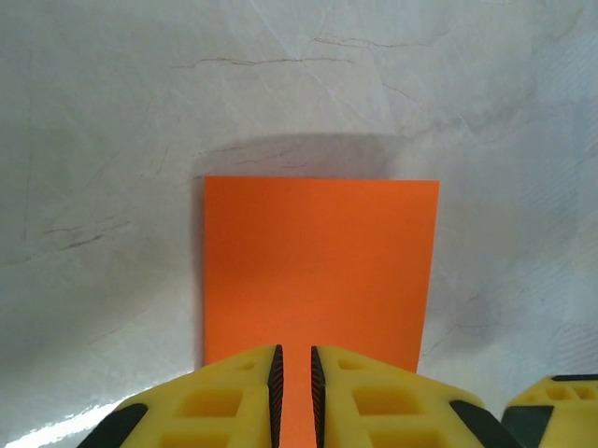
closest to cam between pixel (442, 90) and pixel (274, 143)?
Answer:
pixel (274, 143)
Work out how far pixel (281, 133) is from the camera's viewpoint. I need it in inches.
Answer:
approximately 5.1 in
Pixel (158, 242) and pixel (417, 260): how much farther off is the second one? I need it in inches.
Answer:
approximately 1.7 in
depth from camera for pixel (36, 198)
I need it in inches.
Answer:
approximately 3.5 in
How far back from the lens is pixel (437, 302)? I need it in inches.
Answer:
approximately 8.1 in
